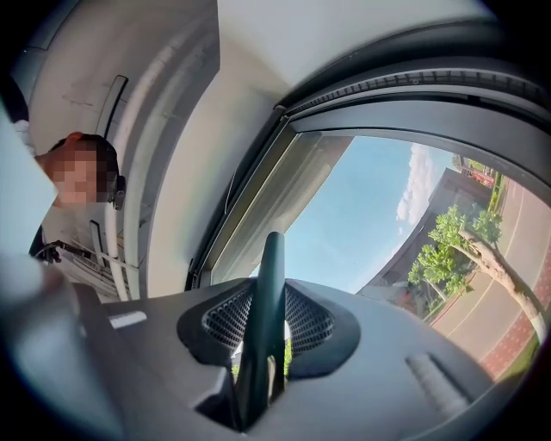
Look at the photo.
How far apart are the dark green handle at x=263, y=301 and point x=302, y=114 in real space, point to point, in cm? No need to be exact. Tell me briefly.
I get 39cm.
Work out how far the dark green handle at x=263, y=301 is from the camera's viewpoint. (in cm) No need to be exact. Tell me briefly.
About 9cm.
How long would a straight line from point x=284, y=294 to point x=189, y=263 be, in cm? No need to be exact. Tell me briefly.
Around 79cm, point to point.
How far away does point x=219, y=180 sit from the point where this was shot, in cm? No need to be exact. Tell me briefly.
I'd estimate 51cm.
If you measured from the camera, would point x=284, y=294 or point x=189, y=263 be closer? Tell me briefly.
That would be point x=284, y=294.
